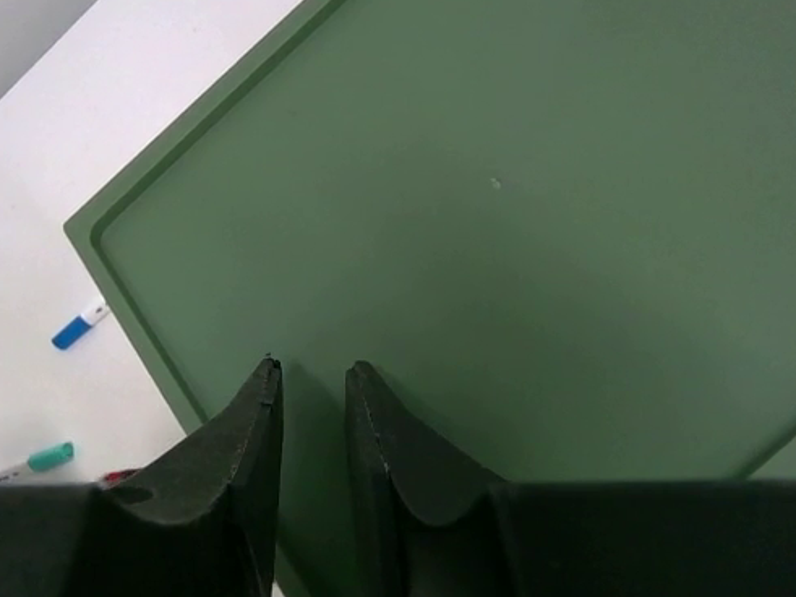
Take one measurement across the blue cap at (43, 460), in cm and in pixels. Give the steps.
True size ≈ 3.5 cm
Edges: (27, 466), (73, 450)
Apparent size = √((73 - 27)² + (466 - 450)²) = 49 px
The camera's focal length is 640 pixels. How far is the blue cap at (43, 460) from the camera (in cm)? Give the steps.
Depth = focal length · true size / apparent size = 640 · 3.5 / 49 = 45.7 cm
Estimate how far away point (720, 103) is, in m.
0.145
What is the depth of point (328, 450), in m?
0.151
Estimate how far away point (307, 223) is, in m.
0.173
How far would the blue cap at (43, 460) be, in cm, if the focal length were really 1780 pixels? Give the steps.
Depth = focal length · true size / apparent size = 1780 · 3.5 / 49 = 127.1 cm
